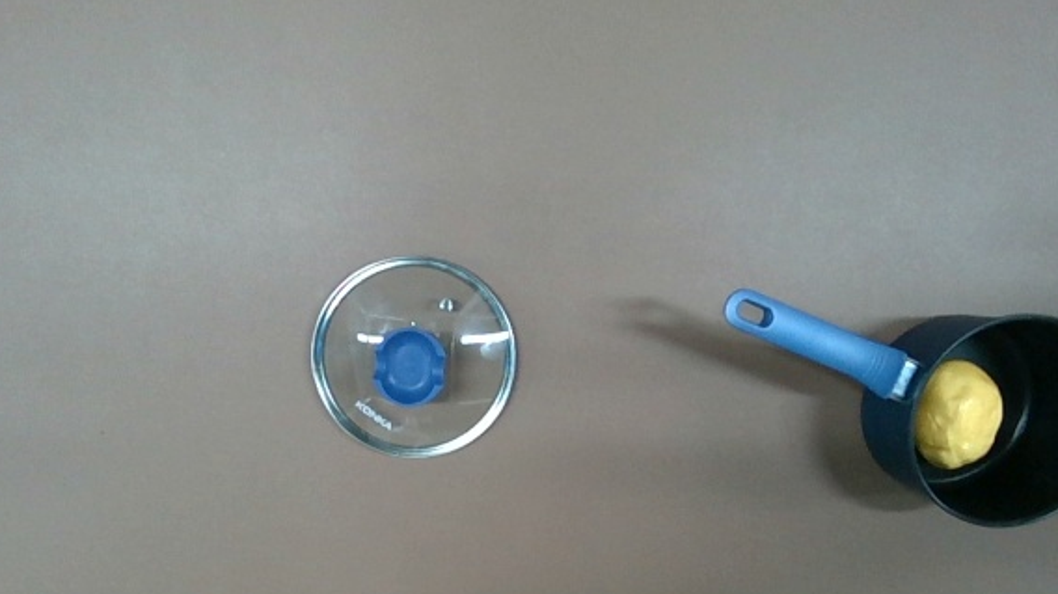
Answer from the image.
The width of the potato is 7.0 cm.
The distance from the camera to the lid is 56.3 cm.
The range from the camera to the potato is 57.7 cm.
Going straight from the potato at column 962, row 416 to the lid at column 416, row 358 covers 44.1 cm.
